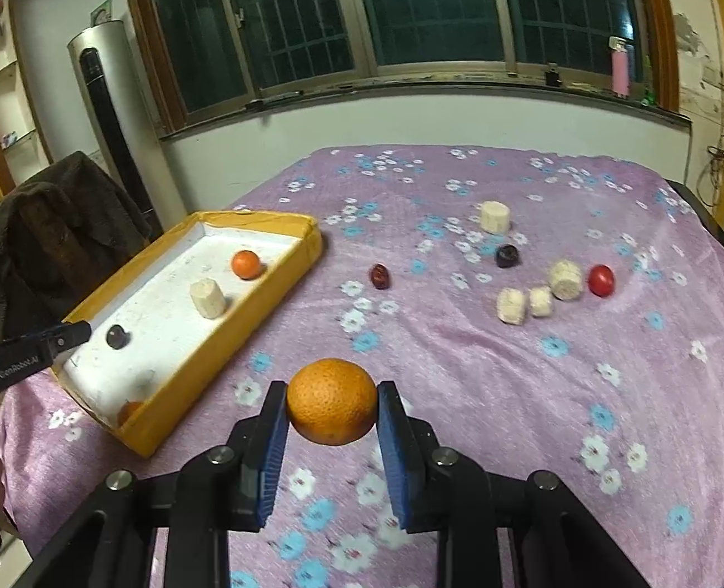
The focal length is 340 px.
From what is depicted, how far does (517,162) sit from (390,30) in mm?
1029

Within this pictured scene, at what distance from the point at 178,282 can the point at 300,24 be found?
5.075ft

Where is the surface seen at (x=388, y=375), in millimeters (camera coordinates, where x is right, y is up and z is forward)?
(19, -58, 241)

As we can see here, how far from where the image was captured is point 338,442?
0.353ft

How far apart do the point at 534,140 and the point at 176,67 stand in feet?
6.321

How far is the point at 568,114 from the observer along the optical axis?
0.936 metres

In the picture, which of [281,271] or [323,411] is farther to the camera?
[281,271]

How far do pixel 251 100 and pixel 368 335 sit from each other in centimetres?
162.5

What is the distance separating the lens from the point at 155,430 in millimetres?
202

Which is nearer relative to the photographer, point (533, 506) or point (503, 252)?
point (533, 506)

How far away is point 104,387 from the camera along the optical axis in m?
0.255

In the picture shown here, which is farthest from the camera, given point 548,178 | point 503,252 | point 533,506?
point 548,178

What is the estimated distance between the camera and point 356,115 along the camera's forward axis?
128.0 centimetres

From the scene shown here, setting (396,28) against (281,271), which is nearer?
(281,271)

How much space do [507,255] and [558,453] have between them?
0.197m

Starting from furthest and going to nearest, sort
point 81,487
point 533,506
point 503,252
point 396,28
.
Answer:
point 396,28 → point 503,252 → point 81,487 → point 533,506

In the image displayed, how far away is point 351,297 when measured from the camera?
319 mm

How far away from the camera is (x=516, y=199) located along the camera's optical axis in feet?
1.434

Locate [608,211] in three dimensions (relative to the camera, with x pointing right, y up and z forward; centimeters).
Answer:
(34.2, 11.5, 37.3)

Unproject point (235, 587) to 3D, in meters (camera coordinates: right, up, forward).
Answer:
(-0.065, -0.163, 0.128)

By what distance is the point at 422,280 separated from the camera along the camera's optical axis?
32.0 centimetres

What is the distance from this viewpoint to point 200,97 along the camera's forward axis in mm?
1590

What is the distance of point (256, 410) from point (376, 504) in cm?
11.0
